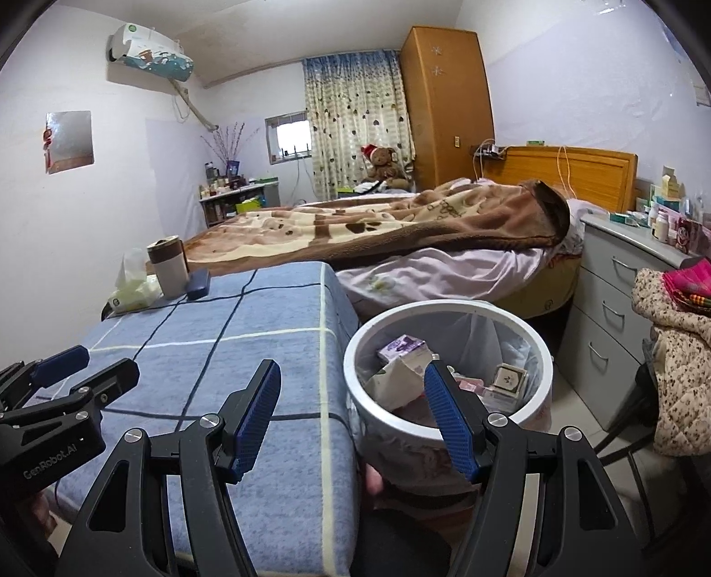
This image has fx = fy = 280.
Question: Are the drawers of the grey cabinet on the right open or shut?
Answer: Shut

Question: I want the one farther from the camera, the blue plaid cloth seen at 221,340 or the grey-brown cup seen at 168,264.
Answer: the grey-brown cup

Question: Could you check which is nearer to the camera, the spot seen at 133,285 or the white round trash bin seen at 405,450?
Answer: the white round trash bin

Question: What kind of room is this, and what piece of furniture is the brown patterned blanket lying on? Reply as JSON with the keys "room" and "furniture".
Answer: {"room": "bedroom", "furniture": "bed"}

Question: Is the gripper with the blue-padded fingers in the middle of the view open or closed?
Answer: Open

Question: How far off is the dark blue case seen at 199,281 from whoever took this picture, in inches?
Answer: ~21.8 in

